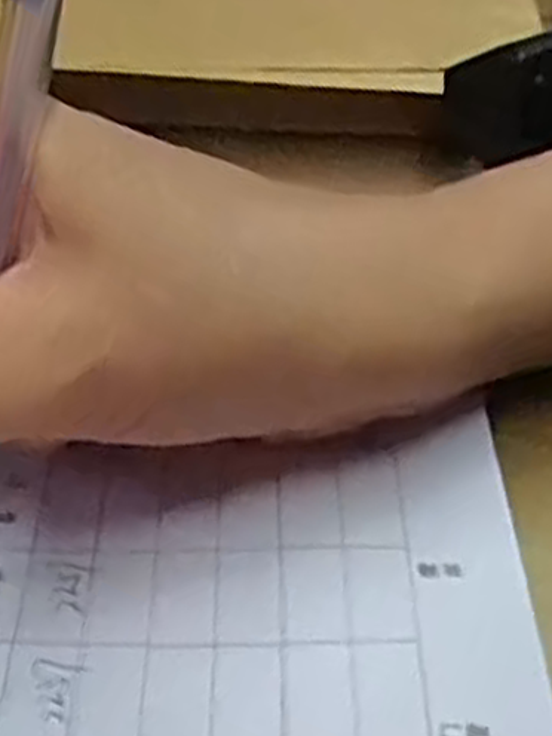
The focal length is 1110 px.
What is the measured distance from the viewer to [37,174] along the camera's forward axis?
0.18 metres

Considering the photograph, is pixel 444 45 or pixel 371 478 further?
pixel 444 45

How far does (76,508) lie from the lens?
214 mm

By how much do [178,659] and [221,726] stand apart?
0.01m

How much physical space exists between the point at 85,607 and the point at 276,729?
4.2 centimetres

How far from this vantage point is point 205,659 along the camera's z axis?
0.19 m

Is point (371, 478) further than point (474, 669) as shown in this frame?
Yes

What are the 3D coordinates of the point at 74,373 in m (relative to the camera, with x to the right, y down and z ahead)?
(-0.032, 0.001, 0.175)

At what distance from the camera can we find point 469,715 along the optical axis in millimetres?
178

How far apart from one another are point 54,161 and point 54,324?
0.03 m

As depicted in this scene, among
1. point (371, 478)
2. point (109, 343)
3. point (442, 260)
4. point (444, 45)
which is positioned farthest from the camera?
point (444, 45)

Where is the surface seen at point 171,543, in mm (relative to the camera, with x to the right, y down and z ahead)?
(-20, 34, 208)

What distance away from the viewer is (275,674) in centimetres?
18.6

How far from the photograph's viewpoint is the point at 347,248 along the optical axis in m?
0.19

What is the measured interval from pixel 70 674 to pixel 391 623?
2.21 inches

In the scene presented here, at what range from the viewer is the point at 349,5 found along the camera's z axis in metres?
0.37

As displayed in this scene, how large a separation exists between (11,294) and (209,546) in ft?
0.21

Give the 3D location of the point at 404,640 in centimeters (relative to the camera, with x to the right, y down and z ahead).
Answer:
(2.2, 4.7, 19.0)

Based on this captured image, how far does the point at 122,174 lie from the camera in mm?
184

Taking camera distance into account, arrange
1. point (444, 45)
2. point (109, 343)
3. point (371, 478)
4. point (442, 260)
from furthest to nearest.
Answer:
1. point (444, 45)
2. point (371, 478)
3. point (442, 260)
4. point (109, 343)

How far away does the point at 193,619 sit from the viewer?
0.20 meters

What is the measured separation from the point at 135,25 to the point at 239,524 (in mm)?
242
